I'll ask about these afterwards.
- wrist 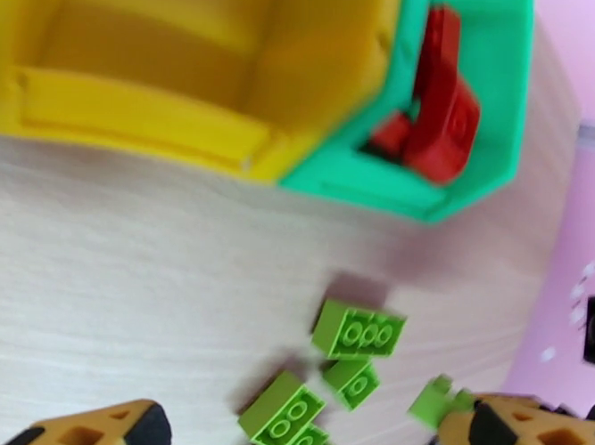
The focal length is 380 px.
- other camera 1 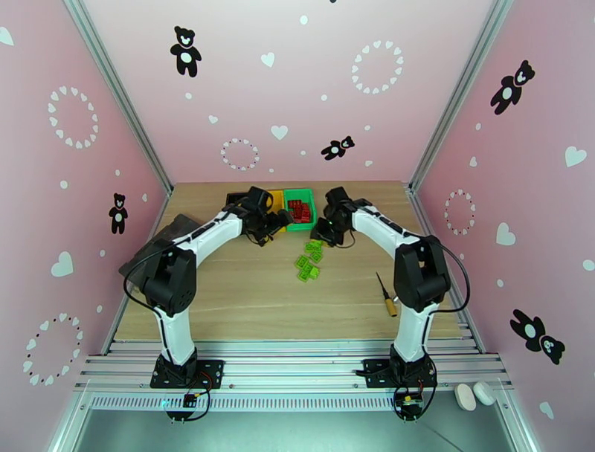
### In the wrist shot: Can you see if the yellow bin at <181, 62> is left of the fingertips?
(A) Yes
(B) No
A

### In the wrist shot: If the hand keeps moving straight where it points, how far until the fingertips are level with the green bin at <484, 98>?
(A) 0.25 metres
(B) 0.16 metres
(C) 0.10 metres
B

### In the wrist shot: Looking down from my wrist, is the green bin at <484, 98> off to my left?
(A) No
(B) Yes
A

